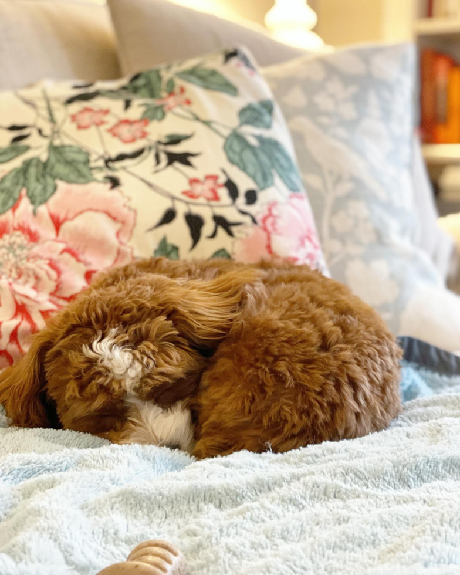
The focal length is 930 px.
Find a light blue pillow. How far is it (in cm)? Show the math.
Location: (362, 172)
Opposite edges: (334, 53), (405, 334)
Size in pixels = √((405 − 334)² + (334 − 53)²) = 290 px
Actual size ≈ 44.0 cm
Depth = focal length × actual size ÷ size in pixels = 930 × 44.0 ÷ 290 = 141.1 cm
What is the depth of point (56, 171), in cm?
113.0
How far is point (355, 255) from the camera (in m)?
1.339
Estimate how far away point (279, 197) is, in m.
1.201
